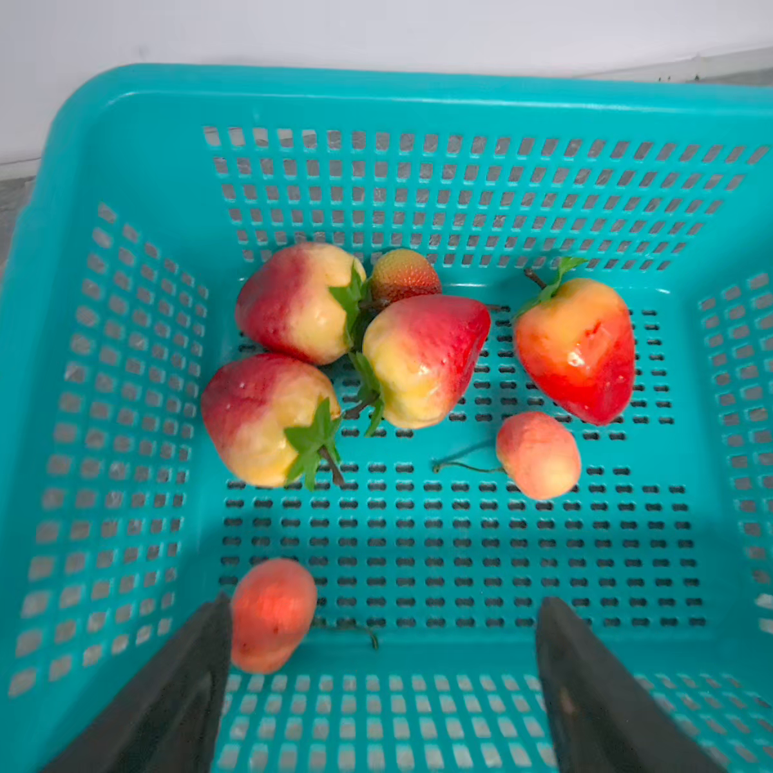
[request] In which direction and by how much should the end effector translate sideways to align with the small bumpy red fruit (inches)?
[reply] 0.8 inches to the right
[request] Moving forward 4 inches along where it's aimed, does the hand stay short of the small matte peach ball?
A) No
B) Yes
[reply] A
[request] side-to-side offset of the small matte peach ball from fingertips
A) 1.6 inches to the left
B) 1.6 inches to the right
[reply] A
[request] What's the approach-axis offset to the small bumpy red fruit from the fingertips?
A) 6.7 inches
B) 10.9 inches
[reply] A
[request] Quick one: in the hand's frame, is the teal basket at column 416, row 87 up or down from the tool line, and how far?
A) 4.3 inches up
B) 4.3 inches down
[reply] A
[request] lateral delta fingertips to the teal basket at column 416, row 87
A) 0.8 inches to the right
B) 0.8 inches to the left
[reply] A
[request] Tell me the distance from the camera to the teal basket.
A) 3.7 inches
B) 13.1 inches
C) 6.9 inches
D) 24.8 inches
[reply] C
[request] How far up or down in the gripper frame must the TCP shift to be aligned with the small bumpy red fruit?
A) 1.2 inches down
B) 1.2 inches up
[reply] B
